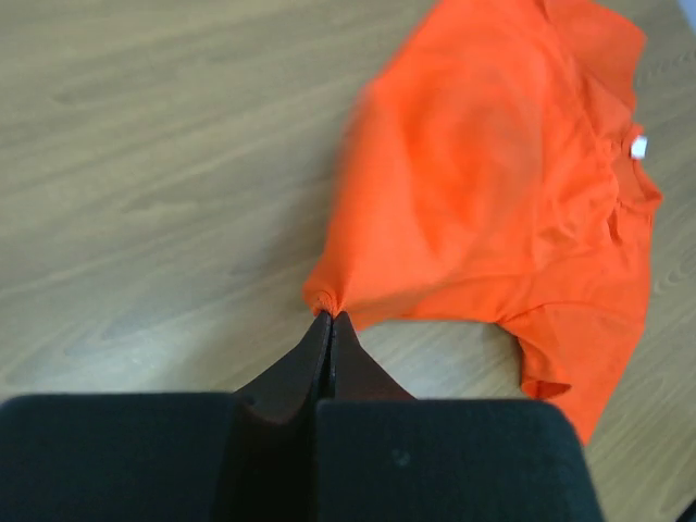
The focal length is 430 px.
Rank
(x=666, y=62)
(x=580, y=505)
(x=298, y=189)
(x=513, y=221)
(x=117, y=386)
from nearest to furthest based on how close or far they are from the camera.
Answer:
1. (x=580, y=505)
2. (x=117, y=386)
3. (x=298, y=189)
4. (x=513, y=221)
5. (x=666, y=62)

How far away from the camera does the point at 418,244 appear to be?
338 mm

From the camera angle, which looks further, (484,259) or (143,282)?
(484,259)

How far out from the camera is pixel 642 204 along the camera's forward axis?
0.451m

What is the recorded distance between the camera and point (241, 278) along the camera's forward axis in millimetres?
319

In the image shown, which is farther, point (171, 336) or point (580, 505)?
point (171, 336)

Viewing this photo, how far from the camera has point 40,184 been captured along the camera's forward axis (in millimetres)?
288

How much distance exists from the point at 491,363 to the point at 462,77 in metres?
0.265

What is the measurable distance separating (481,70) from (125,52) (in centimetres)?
31.1

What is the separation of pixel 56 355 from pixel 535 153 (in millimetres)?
423

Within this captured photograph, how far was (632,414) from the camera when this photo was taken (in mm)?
415

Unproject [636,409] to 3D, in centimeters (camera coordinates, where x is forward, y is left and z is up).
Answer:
(41.8, -28.4, -14.2)

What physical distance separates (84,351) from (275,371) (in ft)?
0.811

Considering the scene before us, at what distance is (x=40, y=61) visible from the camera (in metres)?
0.302

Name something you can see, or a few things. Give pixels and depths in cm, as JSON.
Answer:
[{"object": "small white label", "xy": [637, 145], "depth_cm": 46.3}]

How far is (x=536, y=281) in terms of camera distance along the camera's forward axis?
0.392 m

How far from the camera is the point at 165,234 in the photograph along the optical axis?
0.308 m

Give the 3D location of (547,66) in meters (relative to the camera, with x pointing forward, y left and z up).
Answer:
(0.448, -0.209, 0.212)
